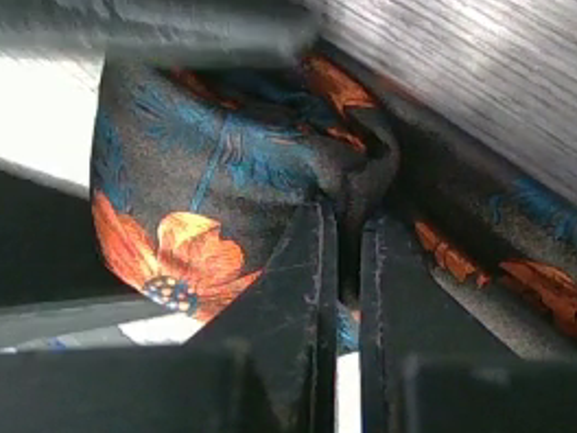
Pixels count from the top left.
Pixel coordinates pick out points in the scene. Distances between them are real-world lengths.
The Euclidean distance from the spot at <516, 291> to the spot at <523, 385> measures 108 mm.
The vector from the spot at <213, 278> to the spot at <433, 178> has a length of 42 mm.
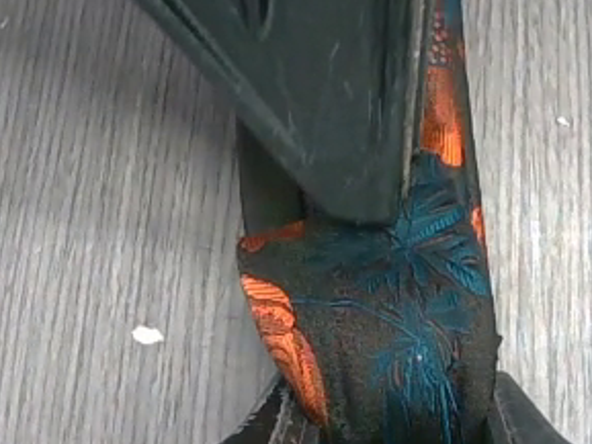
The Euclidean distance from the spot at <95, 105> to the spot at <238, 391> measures 72 mm.
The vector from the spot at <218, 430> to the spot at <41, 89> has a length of 86 mm.
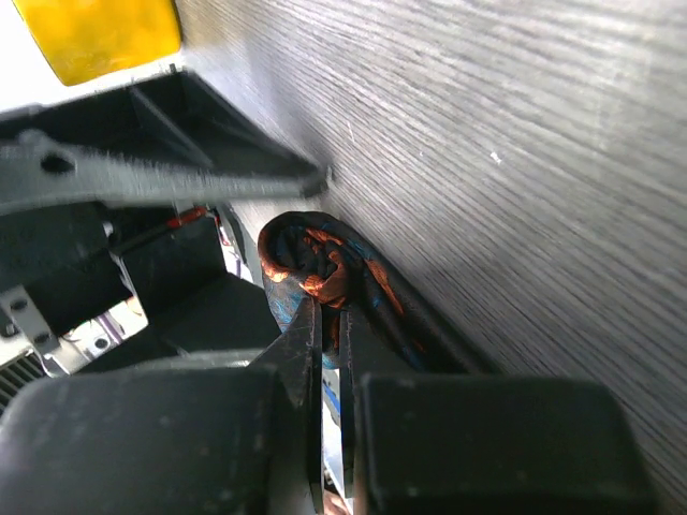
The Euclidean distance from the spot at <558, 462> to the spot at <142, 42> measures 326 mm.
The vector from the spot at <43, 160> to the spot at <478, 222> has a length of 127 mm.
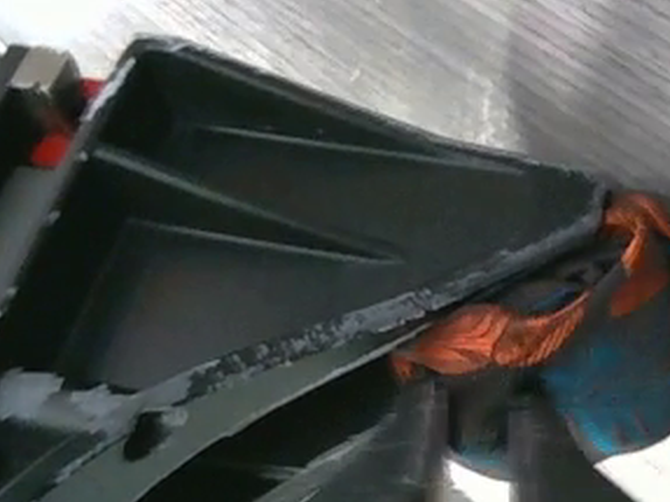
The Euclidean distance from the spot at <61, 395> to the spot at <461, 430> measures 56 mm.
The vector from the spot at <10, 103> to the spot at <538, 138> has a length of 88 mm.
